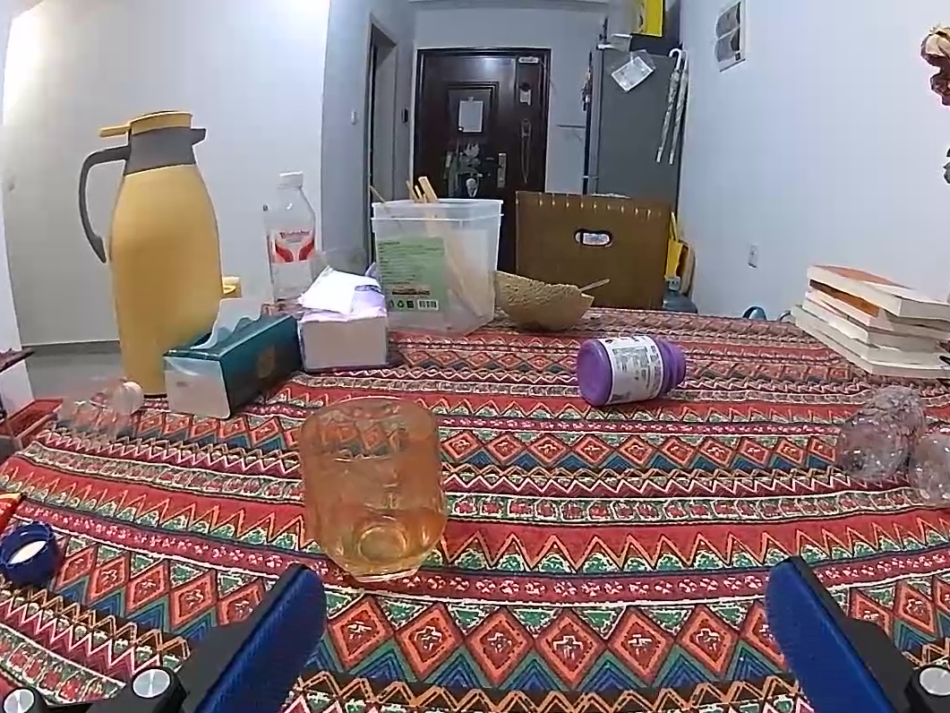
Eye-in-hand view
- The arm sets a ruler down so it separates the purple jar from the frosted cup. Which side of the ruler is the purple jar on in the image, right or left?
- Right
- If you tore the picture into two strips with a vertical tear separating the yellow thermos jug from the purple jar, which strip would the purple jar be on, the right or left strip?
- Right
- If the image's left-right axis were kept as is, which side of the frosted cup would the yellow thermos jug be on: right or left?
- Left
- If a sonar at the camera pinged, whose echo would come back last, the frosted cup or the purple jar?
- The purple jar
